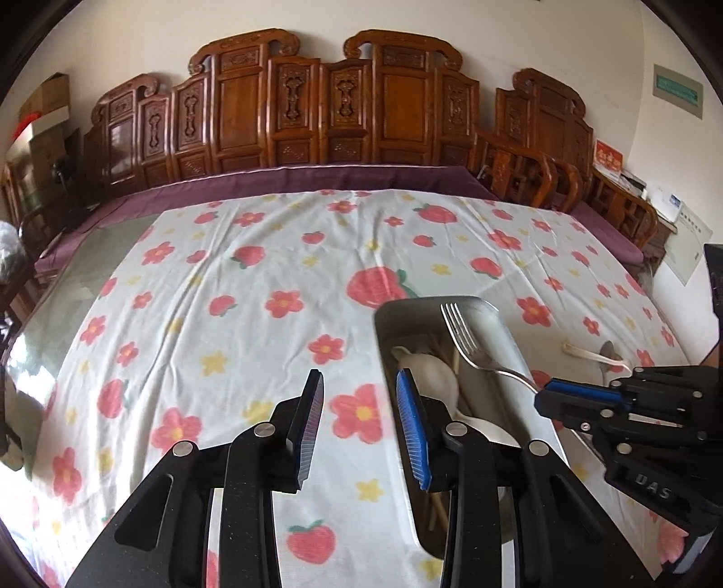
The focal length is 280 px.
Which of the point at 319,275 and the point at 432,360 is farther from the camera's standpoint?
the point at 319,275

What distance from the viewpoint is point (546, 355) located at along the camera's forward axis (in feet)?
0.89

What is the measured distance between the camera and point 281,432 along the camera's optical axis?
8.0 cm

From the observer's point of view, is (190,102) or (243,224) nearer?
(243,224)

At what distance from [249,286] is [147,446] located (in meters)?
0.22

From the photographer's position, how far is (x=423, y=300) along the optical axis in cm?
24.8

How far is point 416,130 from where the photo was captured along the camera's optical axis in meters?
1.00

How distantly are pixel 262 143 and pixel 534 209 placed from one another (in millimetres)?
1050

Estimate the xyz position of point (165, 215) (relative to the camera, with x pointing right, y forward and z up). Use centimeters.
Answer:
(-43.8, 48.5, 20.6)

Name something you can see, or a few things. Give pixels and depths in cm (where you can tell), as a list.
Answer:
- metal tray [495, 333]: 24.3 cm
- steel fork [461, 335]: 26.1 cm
- metal spoon [608, 353]
- white ladle [427, 373]: 21.7 cm

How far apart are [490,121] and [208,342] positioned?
142.6 cm

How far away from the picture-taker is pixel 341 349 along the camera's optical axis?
0.888 feet

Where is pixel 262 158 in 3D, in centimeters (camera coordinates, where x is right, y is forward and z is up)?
(-42.1, 101.4, 64.1)

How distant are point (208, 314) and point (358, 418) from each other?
21.0 centimetres

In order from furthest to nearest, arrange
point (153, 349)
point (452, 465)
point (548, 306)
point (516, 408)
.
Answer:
point (548, 306)
point (153, 349)
point (516, 408)
point (452, 465)

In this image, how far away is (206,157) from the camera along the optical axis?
970 millimetres

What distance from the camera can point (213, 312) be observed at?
29.6 centimetres

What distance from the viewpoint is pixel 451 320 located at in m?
0.26
